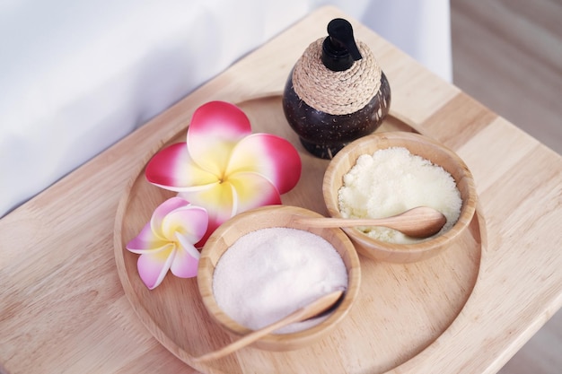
> what is distance of the wooden bowl seen at x=267, y=221 to the camera
Use centimeters. Digits only.
64.8
> How far away does the black pump dispenser seen at x=336, y=91 sit from the point where this was shot? Use centimeters. Digits only.
66.3
> Could you estimate how far the wooden spoon seen at x=399, y=222 is from the camera? Use centimeters. Digits only.
64.0
